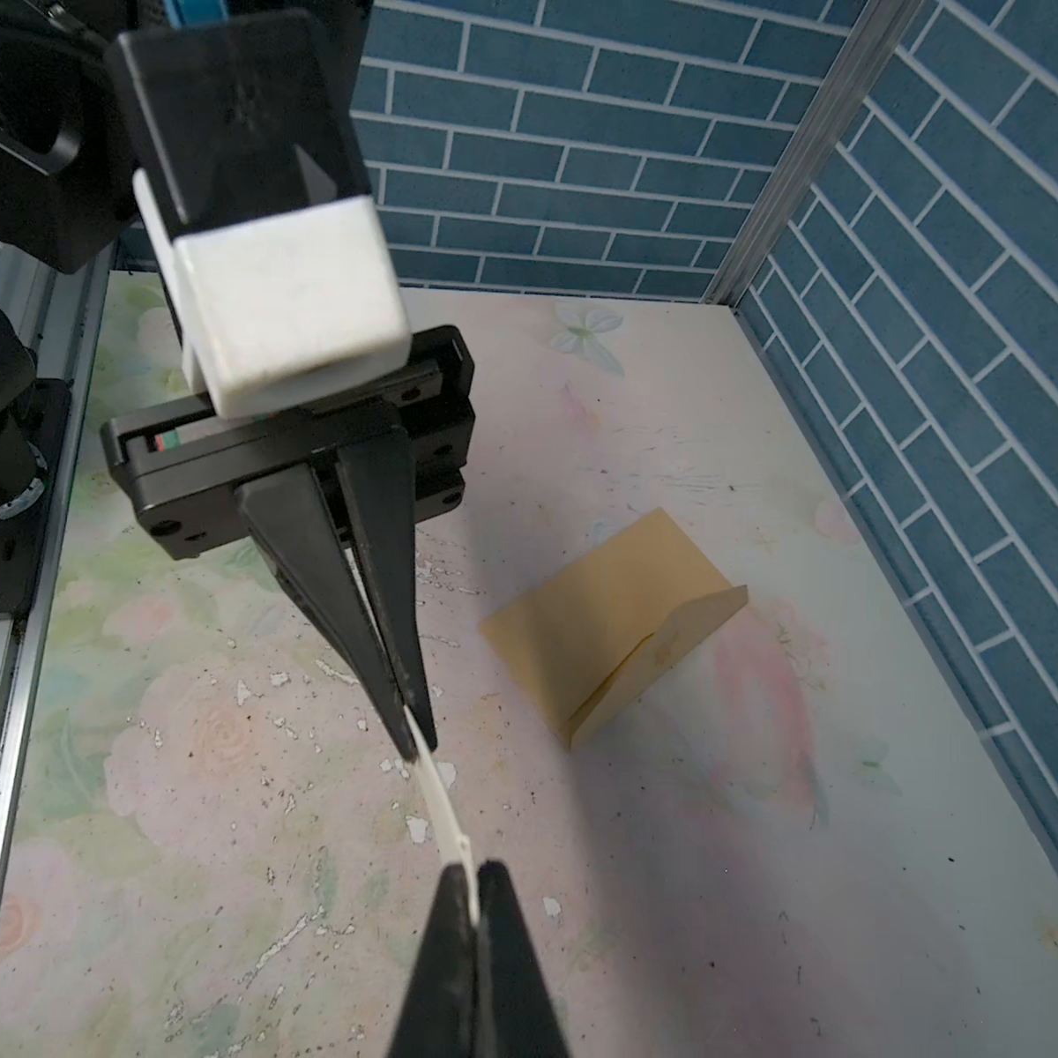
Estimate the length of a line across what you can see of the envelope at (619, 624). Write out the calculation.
Actual span: about 11.0 cm
Edge pixels: (570, 563), (661, 675)
Span in the image = sqrt((661 - 570)^2 + (675 - 563)^2) = 144 px
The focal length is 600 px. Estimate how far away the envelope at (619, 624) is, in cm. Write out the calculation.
Distance = focal length * actual span / span in the image = 600 * 11.0 / 144 = 45.8 cm
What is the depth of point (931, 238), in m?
0.558
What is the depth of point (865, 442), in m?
0.638
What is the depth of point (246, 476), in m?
0.153
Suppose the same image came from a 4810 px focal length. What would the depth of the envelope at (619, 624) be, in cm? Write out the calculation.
Distance = focal length * actual span / span in the image = 4810 * 11.0 / 144 = 367.4 cm
